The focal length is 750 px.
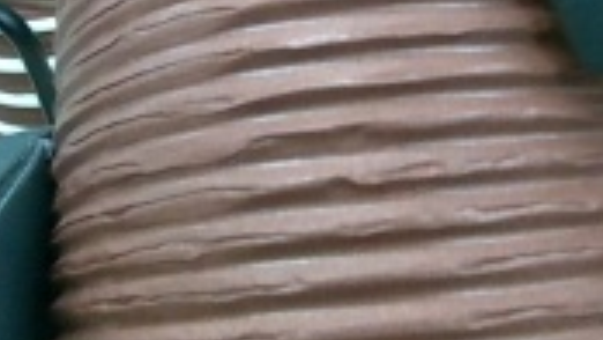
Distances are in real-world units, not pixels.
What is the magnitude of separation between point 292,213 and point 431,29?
0.75 inches

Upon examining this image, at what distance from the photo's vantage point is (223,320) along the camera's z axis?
0.063 m

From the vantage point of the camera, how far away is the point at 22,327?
80 mm

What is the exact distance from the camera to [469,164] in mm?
61

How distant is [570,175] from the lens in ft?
0.211

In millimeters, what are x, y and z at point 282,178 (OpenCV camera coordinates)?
(-2, 1, 62)

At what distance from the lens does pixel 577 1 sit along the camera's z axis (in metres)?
0.060

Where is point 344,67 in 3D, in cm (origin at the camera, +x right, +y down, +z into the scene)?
(0.4, -0.8, 6.2)

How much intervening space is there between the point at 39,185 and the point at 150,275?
0.90 inches

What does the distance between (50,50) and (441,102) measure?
0.183m

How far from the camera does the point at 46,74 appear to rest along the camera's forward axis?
8.42 inches

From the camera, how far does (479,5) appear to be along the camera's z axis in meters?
0.065

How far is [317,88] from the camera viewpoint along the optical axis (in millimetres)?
61

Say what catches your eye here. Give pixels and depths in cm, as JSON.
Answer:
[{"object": "cup", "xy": [348, 185], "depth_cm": 6.1}]
